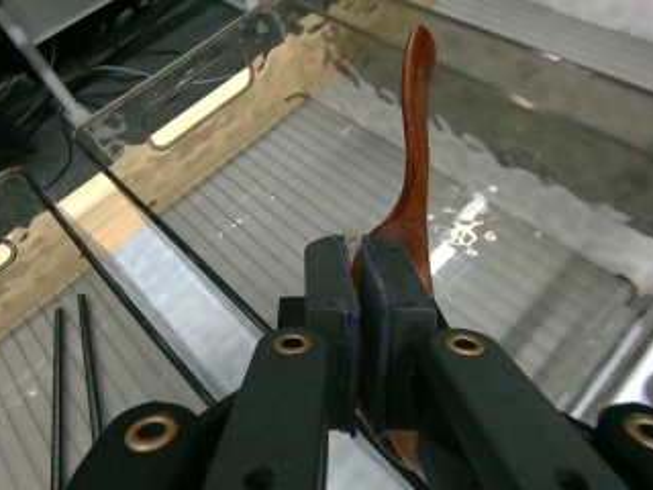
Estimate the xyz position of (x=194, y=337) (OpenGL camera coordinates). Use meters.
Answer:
(-0.072, -0.051, -0.240)

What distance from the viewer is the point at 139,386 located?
0.744 ft

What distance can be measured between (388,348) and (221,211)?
0.736ft

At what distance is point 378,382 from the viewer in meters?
0.082

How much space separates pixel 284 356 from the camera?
6.8 centimetres

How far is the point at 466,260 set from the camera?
241 millimetres

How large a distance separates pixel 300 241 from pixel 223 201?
64mm

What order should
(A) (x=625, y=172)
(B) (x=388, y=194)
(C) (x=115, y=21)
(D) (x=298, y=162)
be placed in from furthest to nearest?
(C) (x=115, y=21) → (D) (x=298, y=162) → (B) (x=388, y=194) → (A) (x=625, y=172)

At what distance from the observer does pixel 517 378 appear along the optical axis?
0.210ft

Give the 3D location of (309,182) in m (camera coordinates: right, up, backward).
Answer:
(-0.011, 0.040, -0.286)

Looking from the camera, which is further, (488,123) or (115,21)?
(115,21)

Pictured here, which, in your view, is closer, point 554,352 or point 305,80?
point 554,352

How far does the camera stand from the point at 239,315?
243mm

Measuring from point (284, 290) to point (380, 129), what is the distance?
12.6cm

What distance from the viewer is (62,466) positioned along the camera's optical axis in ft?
0.693

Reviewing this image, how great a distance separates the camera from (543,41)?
13.11 inches

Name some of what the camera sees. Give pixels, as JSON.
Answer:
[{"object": "reddish wooden spoon", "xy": [405, 192]}]

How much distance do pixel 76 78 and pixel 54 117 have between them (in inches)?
6.96
